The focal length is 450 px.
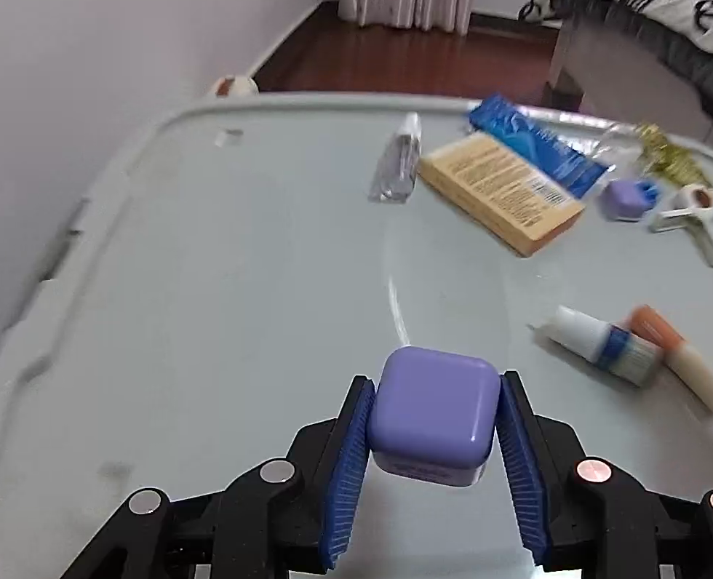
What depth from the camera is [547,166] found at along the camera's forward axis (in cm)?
30.2

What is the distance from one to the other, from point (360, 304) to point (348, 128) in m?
0.19

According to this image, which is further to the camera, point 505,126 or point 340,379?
point 505,126

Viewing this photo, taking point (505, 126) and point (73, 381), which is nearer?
point (73, 381)

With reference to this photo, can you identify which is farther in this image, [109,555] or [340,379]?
[340,379]

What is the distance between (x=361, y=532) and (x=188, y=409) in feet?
0.31

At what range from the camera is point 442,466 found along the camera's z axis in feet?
0.32

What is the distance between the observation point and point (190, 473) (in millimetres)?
171

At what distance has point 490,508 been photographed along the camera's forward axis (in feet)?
0.53

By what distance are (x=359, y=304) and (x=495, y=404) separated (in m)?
0.14

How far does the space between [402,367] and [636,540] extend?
0.221 feet

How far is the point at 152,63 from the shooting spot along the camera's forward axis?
0.63 metres

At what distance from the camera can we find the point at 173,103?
2.425 ft

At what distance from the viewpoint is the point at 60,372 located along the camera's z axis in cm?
20.0

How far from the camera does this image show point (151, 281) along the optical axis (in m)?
0.25

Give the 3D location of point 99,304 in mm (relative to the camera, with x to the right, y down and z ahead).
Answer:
(-153, 9, 232)

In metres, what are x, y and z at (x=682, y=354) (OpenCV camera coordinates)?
(0.171, 0.036, 0.189)
